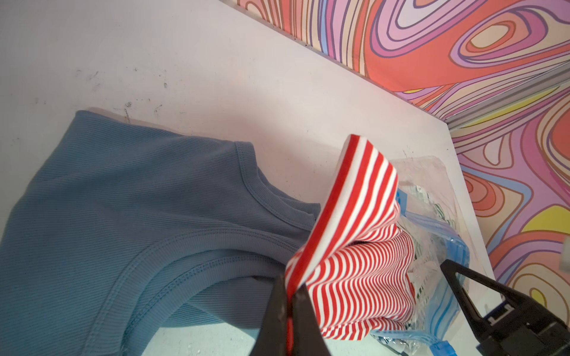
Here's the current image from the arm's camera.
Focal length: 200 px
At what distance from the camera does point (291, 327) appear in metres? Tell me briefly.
Relative to the camera, point (291, 327) sits at a depth of 0.065 m.
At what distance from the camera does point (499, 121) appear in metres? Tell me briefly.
Relative to the camera, point (499, 121) sits at a depth of 0.591 m.
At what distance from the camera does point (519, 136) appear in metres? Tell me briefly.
Relative to the camera, point (519, 136) sits at a depth of 0.552 m.
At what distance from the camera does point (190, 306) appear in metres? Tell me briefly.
Relative to the camera, point (190, 306) sits at a depth of 0.162 m.
